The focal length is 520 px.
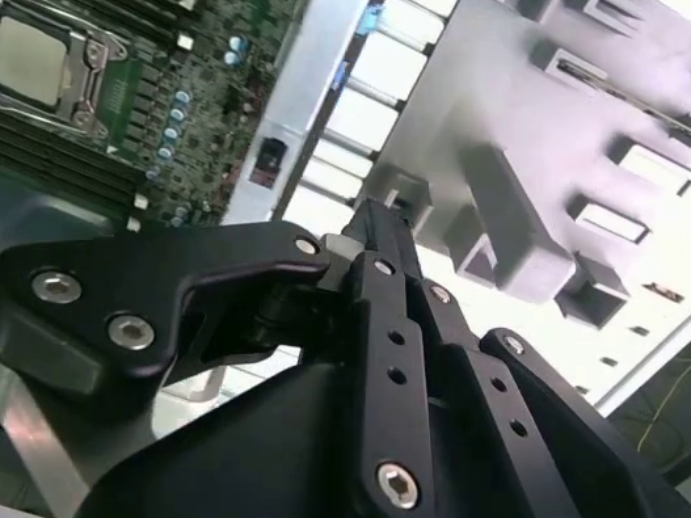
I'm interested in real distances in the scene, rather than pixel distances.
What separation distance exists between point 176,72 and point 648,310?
1.337 feet

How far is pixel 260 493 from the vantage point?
0.064m

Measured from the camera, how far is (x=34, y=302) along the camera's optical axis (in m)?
0.071

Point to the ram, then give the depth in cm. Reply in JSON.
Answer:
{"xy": [633, 96], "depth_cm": 33.2}

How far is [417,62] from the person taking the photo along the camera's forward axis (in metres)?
0.331

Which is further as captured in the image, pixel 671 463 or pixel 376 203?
pixel 671 463

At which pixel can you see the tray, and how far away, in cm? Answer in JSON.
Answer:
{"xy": [543, 197], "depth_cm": 37.1}

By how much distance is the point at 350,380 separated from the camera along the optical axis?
0.279 ft

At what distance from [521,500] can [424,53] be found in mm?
307

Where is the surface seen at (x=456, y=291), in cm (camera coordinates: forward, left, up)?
(42.6, -9.1, -2.7)

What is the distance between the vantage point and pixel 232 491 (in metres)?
0.063

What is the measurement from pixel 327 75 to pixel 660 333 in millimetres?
406

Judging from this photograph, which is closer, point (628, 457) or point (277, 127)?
point (628, 457)

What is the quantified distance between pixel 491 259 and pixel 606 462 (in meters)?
0.311

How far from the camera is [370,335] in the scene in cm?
9.3

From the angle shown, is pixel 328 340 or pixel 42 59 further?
pixel 42 59

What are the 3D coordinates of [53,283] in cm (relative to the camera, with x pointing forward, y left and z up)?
(7.6, 4.3, -0.4)

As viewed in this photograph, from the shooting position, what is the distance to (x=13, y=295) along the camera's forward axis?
0.070m

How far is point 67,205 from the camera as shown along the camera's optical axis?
14.63 inches
